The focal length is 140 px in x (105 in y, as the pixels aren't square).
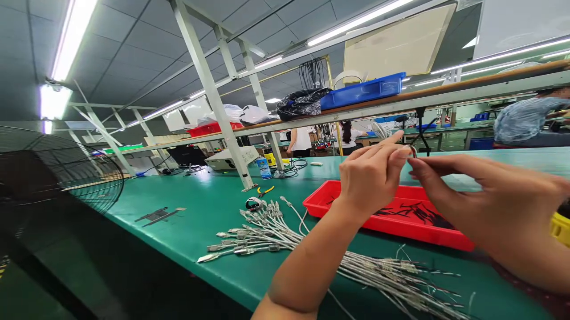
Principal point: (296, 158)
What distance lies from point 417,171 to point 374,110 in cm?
37.6

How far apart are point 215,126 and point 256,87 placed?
0.455 m

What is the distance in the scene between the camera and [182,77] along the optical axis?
3609mm

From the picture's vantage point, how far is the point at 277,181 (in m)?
1.033

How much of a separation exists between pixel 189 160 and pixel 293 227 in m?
2.174

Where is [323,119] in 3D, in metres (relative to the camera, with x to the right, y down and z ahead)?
(0.100, -0.189, 0.511)

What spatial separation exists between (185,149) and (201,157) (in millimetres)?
268

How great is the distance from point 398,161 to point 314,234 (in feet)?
0.582

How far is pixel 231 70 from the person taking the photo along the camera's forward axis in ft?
2.516

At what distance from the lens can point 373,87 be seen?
1.290 ft

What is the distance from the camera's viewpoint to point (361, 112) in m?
0.452

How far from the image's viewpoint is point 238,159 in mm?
749

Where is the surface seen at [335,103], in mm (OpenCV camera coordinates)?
(128, -238, 452)

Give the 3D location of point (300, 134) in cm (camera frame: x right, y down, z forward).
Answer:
(7.3, -62.4, 268.7)

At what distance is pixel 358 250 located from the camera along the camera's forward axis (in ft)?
1.152

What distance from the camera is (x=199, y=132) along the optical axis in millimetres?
900

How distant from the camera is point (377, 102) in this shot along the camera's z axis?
0.422m
